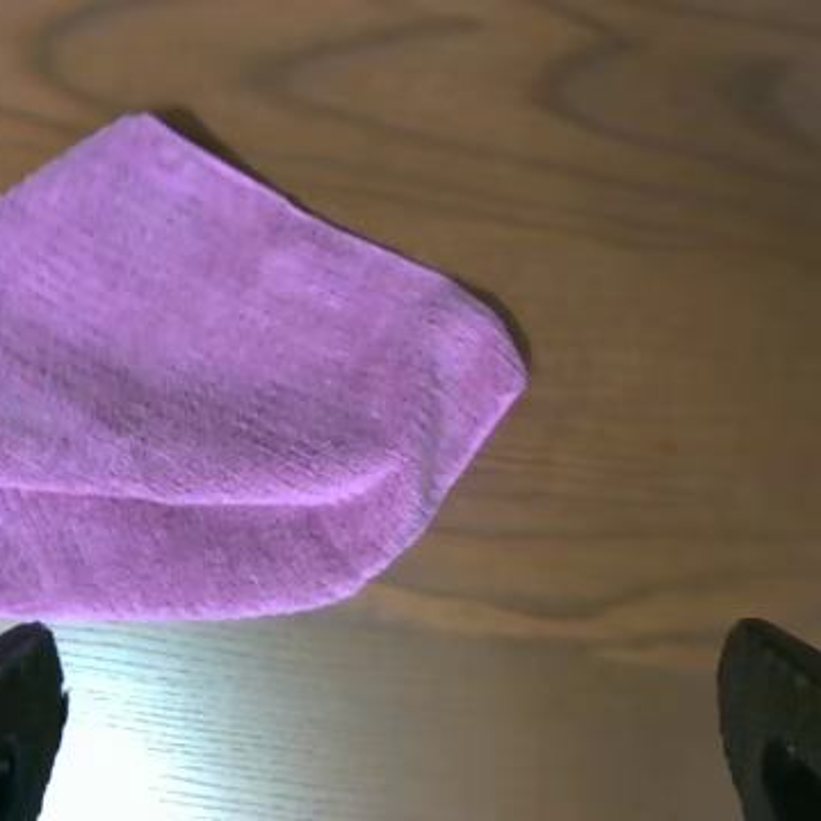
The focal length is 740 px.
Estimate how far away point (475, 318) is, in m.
0.337
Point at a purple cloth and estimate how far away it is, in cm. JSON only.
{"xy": [165, 397], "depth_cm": 34.0}
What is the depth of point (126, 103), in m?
0.347
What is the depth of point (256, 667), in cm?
34.1
